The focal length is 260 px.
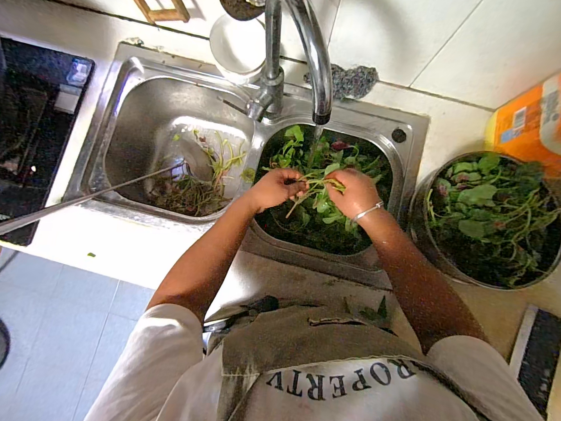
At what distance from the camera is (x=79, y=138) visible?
584 millimetres

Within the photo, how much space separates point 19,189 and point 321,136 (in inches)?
27.44

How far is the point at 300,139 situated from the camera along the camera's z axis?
0.653 m

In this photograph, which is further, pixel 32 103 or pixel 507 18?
pixel 32 103

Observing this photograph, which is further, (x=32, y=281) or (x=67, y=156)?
(x=32, y=281)

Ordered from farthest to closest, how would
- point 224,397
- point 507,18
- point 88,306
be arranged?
point 88,306, point 507,18, point 224,397

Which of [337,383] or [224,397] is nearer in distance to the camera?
[224,397]

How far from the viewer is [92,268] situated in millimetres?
545

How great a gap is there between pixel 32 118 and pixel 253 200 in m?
0.530

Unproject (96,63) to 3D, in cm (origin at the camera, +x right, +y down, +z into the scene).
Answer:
(-41.7, -33.3, 59.5)

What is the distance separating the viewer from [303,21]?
26.2 centimetres

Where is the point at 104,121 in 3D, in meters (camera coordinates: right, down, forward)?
(-0.397, -0.199, 0.590)

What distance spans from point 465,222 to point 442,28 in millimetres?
334

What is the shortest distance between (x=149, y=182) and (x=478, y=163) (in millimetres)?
778

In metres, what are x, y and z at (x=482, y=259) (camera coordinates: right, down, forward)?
(0.353, 0.085, 0.470)

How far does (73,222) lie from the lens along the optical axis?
548 millimetres

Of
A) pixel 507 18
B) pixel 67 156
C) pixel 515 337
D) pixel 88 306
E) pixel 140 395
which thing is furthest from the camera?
pixel 88 306

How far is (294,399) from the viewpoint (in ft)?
0.703

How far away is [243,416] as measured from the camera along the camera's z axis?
195mm

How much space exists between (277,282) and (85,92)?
0.596 metres

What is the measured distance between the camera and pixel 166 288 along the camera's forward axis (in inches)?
14.57

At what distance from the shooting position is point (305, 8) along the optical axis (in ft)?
0.859

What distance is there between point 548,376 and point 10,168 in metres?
1.150
